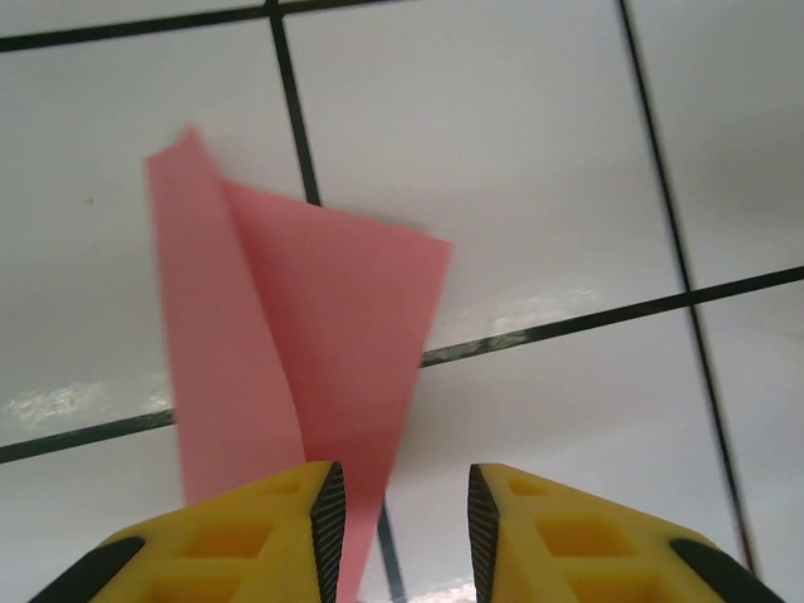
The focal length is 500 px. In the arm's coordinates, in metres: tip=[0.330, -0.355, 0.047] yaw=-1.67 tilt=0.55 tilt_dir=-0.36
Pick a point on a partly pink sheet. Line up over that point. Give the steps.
Partly pink sheet: pixel (299, 304)
Going straight down, the gripper lands at: (383, 445)
Offset right in the picture ≈ -0.022 m
Offset up in the picture ≈ 0.037 m
Picture right, in the arm's axes = (cos(yaw), sin(yaw)) = (cos(-1.67), sin(-1.67)) = (-0.099, -0.995)
Picture up, in the arm's axes = (-sin(yaw), cos(yaw)) = (0.995, -0.099)
Move = offset right × picture right + offset up × picture up = -0.022 × (-0.099, -0.995) + 0.037 × (0.995, -0.099) = (0.039, 0.018) m
Target = tip + move = (0.330, -0.355) + (0.039, 0.018) = (0.369, -0.337) m
Distance to move = √(0.039² + 0.018²) = 0.043 m
Lined up before moving (within 0.02 m)? 0.043 ≥ 0.02, so no
